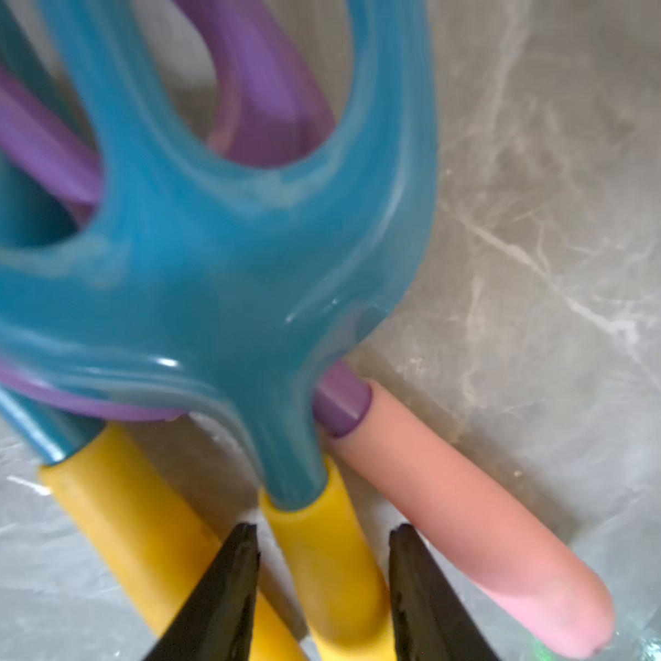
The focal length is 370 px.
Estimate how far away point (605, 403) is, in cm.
10.7
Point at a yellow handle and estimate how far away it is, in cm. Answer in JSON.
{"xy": [337, 574], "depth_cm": 7.9}
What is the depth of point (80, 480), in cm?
7.7
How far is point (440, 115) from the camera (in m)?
0.080
